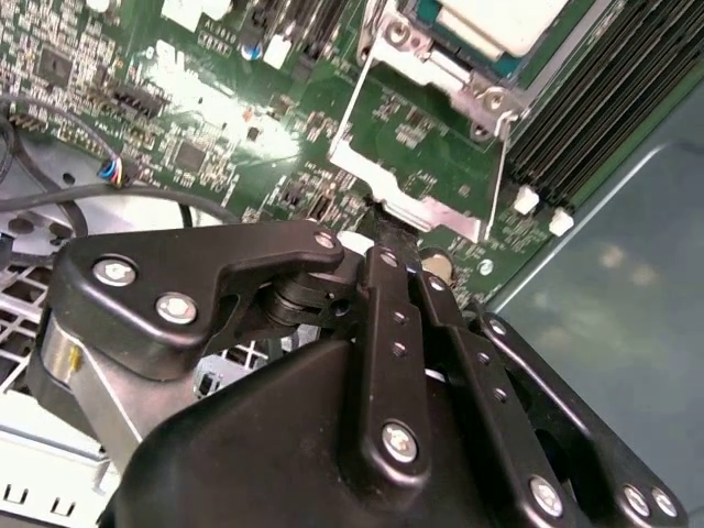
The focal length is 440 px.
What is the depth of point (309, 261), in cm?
10.6
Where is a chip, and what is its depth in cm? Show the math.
Pixel: (189, 160)
Endpoints: (177, 151), (202, 164)
Apparent size = sqrt((202 - 177)^2 + (164 - 151)^2) = 28 px
Real size ≈ 1.2 cm
Depth = focal length * real size / apparent size = 440 * 1.2 / 28 = 18.9 cm
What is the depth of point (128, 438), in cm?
6.4
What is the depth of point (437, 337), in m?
0.105
